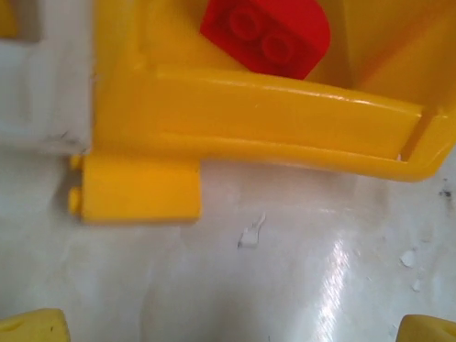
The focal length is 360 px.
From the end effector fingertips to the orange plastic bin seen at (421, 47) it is 5 in.
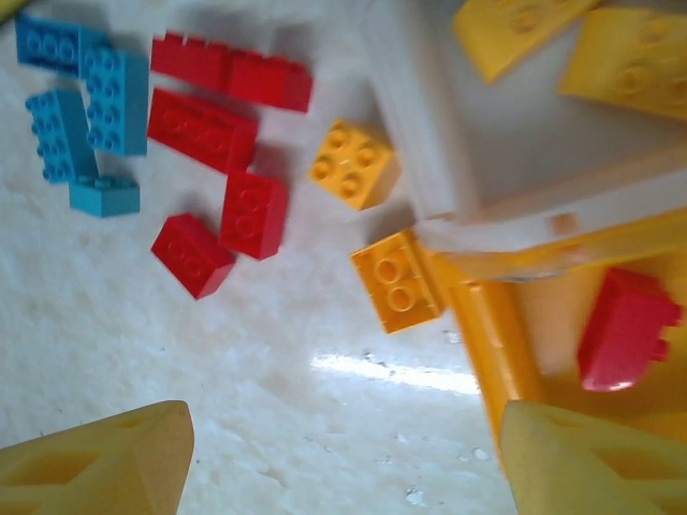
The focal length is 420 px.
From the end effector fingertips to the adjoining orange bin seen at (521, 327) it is 6 in.
